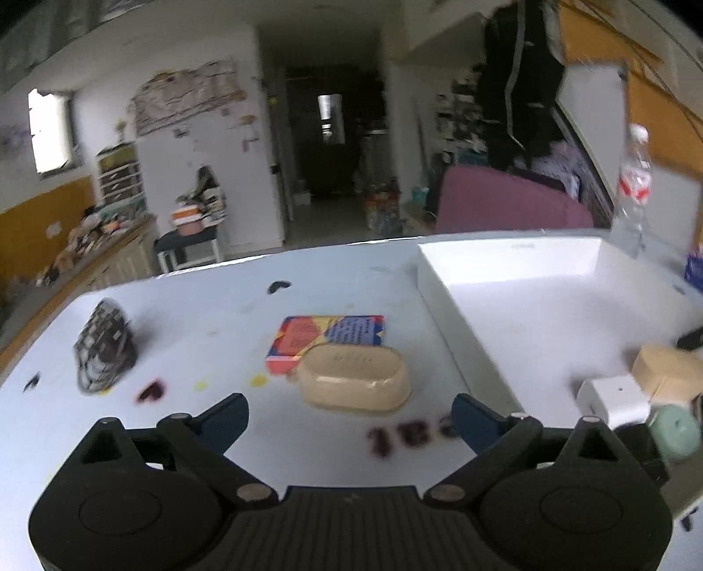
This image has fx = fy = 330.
[request] What distance is the surface at 212,193 from the camera at?
[reply] 168 cm from the camera.
[request] how far away is the surface at 383,210 from the camera in this shot
[reply] Approximately 258 cm.
[request] Ranking the surface at 567,307 and the surface at 264,234 by distance from the camera, which comes out farther?
[reply] The surface at 264,234 is deeper.
[request] Of the surface at 406,129 and the surface at 266,310, which lies nearer to the camera?
[reply] The surface at 266,310 is closest.
[request] Tell me the distance between the surface at 383,210 and the surface at 212,193.
[reply] It's about 141 cm.
[request] How far away from the viewer does the surface at 136,235 sit?
[reply] 194 cm from the camera.
[request] Straight-line distance, the surface at 406,129 to the surface at 567,307?
[reply] About 241 cm.
[request] The surface at 264,234 and the surface at 266,310: distance?
[reply] About 238 cm apart.
